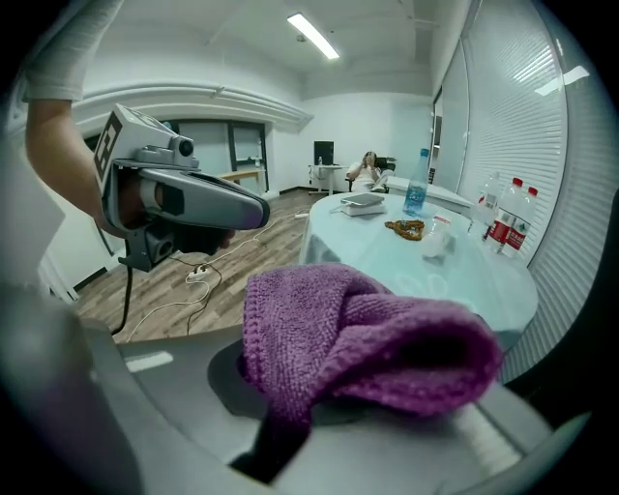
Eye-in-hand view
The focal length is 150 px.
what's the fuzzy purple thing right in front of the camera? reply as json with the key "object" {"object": "cloth"}
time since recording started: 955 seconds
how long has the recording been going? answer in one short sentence it's been going for 955 seconds.
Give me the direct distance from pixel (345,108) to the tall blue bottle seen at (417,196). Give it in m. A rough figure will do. 3.7 meters
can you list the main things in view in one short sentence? there's a cloth, a covered table with some bottles on it, a hand-held gripper, cables on the floor and a person sitting at the back.
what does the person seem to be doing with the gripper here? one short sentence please they seem to be using a hand-held gripper to pick up or move a cloth near a table.
